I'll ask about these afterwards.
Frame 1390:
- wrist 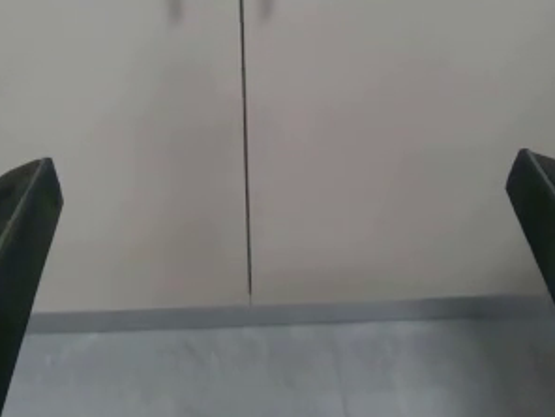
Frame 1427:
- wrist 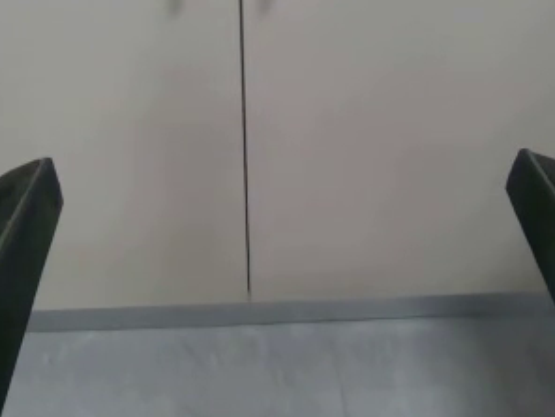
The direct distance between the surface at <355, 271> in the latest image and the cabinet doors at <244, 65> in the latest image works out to 33.5 cm.
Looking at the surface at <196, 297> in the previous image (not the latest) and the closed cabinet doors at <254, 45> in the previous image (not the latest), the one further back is the surface at <196, 297> in the previous image (not the latest).
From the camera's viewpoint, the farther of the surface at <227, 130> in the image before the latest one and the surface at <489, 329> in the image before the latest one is the surface at <489, 329> in the image before the latest one.
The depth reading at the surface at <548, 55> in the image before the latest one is 60.6 cm.
